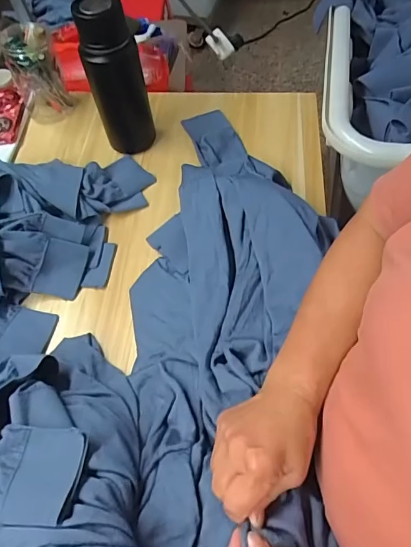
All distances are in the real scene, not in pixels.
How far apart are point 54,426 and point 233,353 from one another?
0.195 m

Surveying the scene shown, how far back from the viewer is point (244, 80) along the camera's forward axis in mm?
1831

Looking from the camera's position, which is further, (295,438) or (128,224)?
(128,224)

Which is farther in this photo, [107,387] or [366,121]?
[366,121]

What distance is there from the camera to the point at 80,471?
0.413m

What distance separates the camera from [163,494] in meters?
0.434

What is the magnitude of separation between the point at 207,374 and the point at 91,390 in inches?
5.21

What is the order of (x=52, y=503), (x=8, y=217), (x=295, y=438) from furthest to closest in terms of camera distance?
1. (x=8, y=217)
2. (x=52, y=503)
3. (x=295, y=438)

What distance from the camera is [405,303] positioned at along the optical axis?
0.266 m

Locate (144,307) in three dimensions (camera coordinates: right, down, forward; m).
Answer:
(-0.081, 0.044, 0.587)

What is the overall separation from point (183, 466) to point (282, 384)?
0.150 m

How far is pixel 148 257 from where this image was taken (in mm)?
626

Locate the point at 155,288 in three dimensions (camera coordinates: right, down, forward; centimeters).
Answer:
(-6.8, 1.9, 59.7)

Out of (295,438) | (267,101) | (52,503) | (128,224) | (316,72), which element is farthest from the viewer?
(316,72)

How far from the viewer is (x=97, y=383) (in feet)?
1.708

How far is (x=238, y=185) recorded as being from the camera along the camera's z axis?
597 mm

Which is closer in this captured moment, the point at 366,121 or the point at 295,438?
the point at 295,438

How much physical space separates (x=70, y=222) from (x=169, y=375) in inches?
10.10

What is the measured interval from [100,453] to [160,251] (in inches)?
10.98

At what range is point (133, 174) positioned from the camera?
692 mm

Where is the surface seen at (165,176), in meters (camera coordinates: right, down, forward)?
(-0.066, -0.160, 0.698)

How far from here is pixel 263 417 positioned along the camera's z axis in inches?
14.14

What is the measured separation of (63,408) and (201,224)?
285 mm
